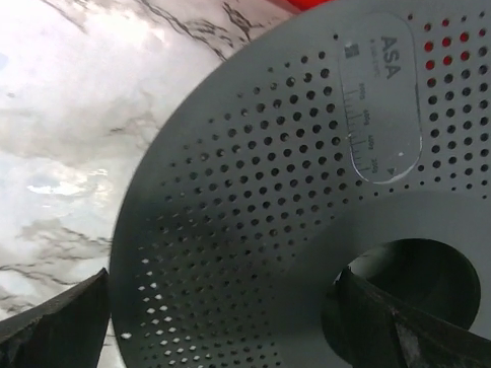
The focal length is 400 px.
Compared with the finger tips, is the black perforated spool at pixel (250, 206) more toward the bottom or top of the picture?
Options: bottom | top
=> top
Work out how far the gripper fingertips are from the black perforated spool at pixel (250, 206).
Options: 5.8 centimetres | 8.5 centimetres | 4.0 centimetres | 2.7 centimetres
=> 4.0 centimetres
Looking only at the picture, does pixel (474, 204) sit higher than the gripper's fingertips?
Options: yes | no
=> yes
